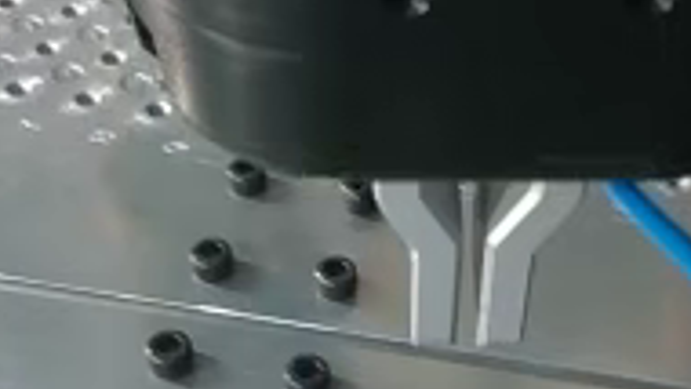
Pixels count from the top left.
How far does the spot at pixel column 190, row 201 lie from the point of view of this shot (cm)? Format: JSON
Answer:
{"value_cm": 27.8}
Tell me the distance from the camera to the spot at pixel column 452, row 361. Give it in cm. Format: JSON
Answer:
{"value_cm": 23.9}
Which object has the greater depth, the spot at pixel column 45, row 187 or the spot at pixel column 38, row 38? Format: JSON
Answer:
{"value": "spot at pixel column 38, row 38"}
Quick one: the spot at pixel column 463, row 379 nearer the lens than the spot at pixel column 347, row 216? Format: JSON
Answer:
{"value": true}
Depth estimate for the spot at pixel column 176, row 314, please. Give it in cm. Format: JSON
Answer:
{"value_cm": 25.0}
